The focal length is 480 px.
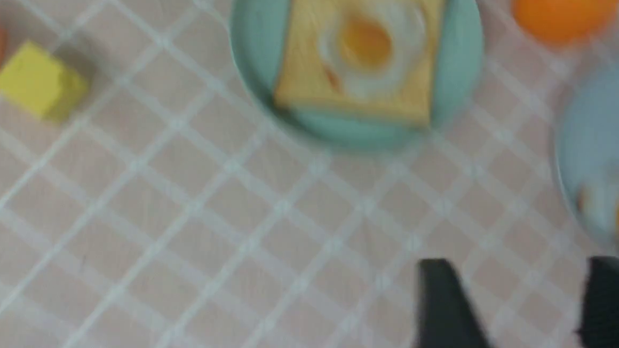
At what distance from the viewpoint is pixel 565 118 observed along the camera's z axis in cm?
39.2

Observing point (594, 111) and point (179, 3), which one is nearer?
point (179, 3)

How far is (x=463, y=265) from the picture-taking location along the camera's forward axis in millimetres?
375

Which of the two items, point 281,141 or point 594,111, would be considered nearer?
point 281,141

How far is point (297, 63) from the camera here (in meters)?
0.331

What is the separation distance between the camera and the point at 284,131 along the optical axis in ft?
1.172

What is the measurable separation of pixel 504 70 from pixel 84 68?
31.5 cm

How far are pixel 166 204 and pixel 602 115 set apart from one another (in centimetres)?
35.3

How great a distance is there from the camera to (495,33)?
38.9cm

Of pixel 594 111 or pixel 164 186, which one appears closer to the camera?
pixel 164 186

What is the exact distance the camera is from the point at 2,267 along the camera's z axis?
12.94 inches

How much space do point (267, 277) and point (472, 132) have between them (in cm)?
19.6

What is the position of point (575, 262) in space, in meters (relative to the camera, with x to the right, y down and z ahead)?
(0.217, 0.072, 0.388)

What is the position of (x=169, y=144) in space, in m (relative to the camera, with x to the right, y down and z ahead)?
(-0.099, -0.021, 0.346)

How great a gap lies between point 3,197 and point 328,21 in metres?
0.245

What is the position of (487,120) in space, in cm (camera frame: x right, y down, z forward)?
(14.2, -4.2, 38.3)

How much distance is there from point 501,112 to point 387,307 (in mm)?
179

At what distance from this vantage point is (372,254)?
36.5 centimetres

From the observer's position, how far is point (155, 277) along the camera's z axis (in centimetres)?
34.2

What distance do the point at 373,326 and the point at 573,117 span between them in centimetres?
23.6

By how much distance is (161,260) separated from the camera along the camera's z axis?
343mm
